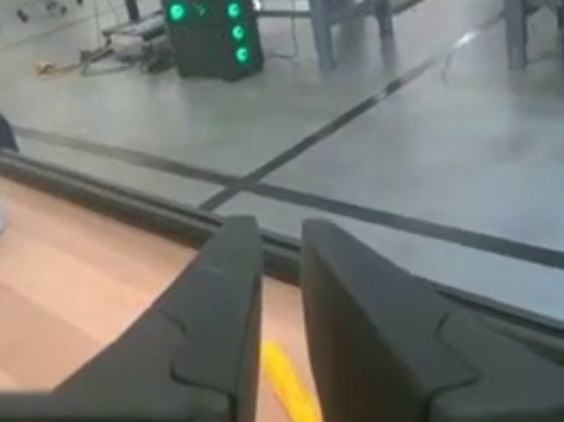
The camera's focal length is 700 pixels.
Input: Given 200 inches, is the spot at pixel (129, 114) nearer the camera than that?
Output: yes
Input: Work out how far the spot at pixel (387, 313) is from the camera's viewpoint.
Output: 75 millimeters
